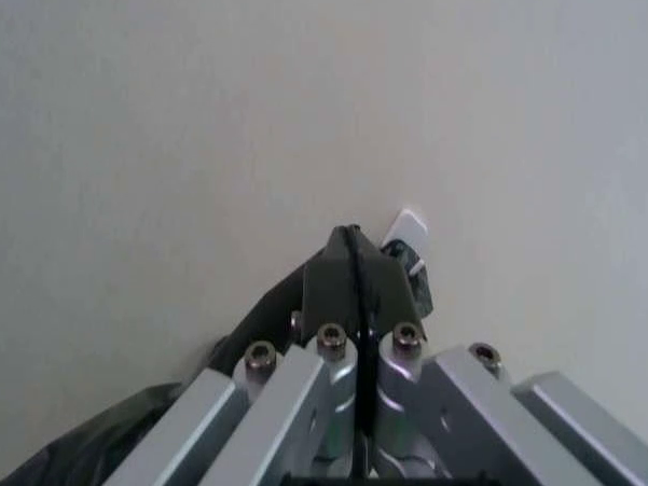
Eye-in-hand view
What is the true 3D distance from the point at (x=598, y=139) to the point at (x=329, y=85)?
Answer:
17.8 inches
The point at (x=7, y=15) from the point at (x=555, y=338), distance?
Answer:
34.1 inches
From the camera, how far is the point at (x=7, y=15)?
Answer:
8.4 inches
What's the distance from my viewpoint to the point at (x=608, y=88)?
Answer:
19.4 inches
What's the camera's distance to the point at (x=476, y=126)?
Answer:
16.4 inches
